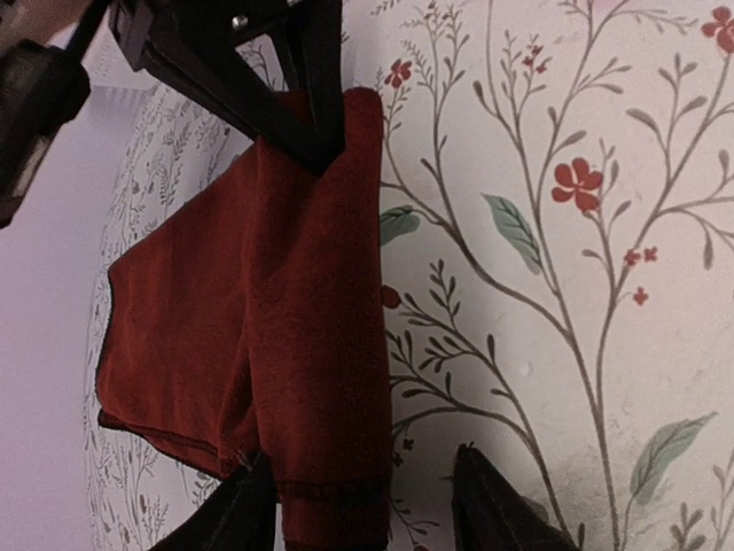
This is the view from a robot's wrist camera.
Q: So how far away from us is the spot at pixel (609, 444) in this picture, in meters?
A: 0.073 m
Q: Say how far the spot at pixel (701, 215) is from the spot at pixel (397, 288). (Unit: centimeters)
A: 9.1 cm
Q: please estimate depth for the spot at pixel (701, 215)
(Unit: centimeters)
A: 6.9 cm
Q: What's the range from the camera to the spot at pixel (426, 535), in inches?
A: 3.8 in
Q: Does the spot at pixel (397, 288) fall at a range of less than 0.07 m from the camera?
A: no
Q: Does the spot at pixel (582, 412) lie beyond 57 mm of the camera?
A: yes
